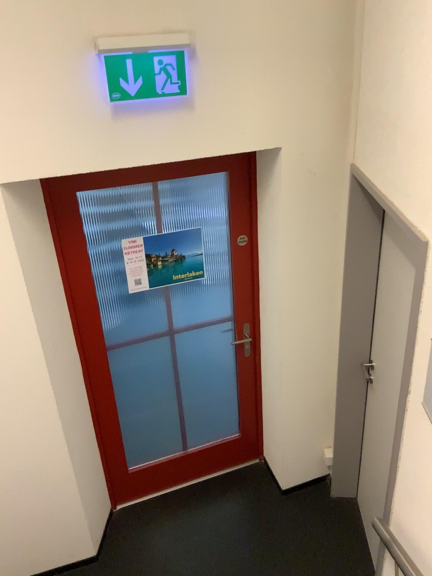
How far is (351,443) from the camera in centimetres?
275

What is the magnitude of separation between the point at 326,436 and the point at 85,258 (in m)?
1.79

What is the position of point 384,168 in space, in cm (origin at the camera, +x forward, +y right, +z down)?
(161, 57, -38)

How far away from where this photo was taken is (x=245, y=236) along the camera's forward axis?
8.41ft

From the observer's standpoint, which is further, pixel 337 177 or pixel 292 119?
pixel 337 177

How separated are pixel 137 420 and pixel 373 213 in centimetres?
182

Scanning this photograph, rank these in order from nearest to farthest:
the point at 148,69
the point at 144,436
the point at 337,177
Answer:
the point at 148,69
the point at 337,177
the point at 144,436

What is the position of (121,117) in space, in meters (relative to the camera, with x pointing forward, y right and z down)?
(1.82, -0.35, -0.62)

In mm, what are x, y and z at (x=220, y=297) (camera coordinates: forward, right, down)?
(2721, 31, 87)

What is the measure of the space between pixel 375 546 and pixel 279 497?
0.97 meters

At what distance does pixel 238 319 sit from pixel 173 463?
3.45ft

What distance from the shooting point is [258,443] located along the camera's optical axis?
10.5ft

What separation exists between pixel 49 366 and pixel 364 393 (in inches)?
64.0

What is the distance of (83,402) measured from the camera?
2.49 meters

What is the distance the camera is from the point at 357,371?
2.55 m

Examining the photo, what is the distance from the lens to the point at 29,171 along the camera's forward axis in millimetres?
1767

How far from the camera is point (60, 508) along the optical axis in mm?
2439

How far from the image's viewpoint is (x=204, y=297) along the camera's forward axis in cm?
268

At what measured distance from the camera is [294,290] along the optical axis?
95.1 inches

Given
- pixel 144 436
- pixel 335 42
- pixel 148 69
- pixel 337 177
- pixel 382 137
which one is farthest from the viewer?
pixel 144 436

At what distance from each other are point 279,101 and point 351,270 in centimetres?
87

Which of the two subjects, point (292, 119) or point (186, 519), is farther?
point (186, 519)

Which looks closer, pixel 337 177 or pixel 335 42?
pixel 335 42
